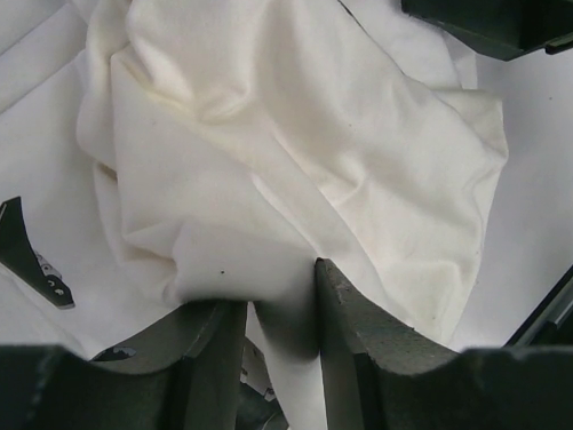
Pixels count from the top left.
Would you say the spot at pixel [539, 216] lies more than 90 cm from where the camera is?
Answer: No.
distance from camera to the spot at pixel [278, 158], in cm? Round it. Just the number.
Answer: 17
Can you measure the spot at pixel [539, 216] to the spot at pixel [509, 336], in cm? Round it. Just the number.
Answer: 12
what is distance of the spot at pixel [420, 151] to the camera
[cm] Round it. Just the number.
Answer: 22
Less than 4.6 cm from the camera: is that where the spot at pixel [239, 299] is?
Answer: No.
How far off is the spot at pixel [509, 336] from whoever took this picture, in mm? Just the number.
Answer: 426
